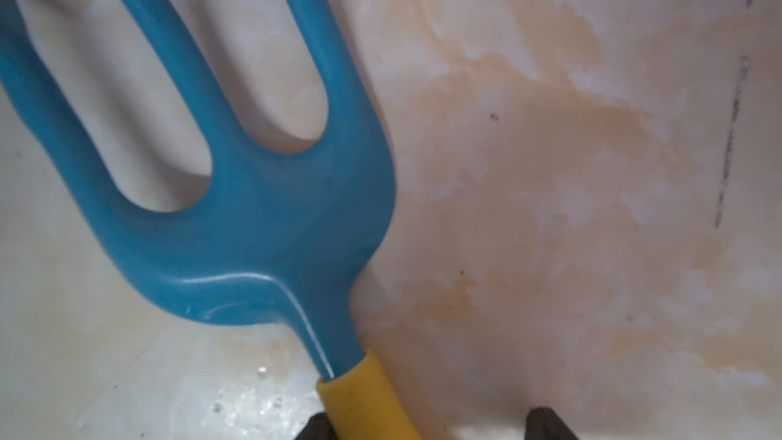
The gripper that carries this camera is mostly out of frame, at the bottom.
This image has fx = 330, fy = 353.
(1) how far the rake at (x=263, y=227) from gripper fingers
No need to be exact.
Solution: ~72 mm
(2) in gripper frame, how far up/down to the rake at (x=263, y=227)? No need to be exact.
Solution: 57 mm up
